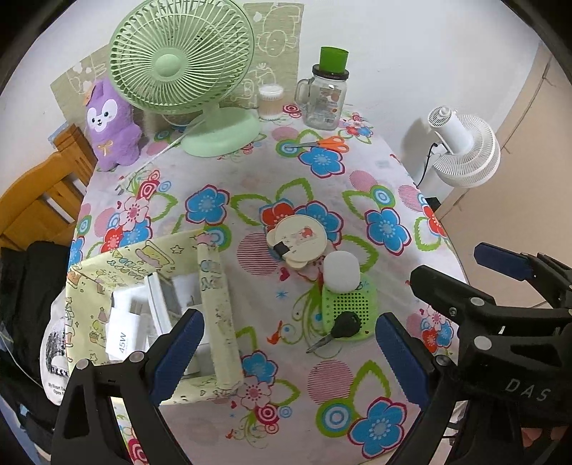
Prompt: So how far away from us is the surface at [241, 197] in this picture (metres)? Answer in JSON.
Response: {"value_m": 0.334}

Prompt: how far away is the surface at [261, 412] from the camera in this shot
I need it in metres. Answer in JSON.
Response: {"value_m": 0.207}

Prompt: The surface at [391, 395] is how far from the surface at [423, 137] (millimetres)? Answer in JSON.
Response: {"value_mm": 894}

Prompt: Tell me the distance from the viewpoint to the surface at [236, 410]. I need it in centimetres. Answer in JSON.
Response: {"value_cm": 20.6}

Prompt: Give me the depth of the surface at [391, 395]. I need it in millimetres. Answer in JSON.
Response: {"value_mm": 217}

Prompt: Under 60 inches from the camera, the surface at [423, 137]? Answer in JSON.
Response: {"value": true}

